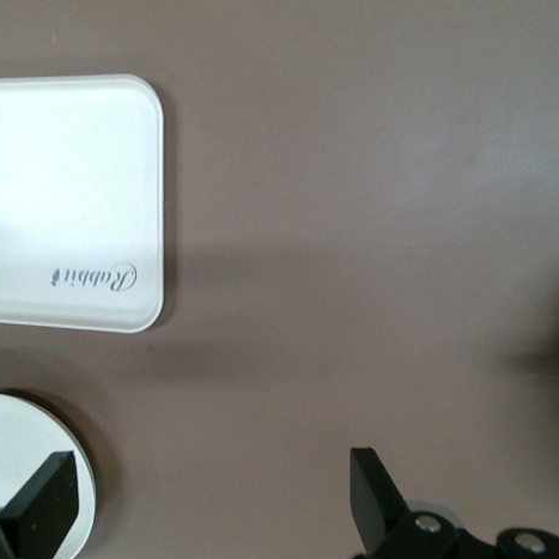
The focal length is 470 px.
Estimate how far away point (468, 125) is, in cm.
34.5
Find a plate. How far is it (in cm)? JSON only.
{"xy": [14, 190], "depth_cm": 42.7}
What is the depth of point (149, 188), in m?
0.400
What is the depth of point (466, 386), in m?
0.377
